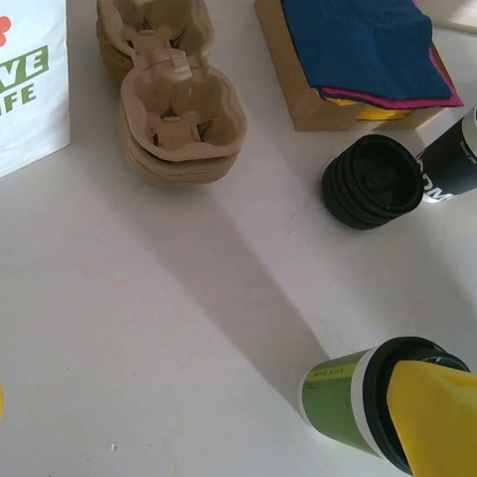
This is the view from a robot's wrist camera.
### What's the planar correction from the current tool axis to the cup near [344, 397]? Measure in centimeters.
Right by 11.0cm; down by 15.2cm.

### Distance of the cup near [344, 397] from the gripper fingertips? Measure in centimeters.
23.0cm.

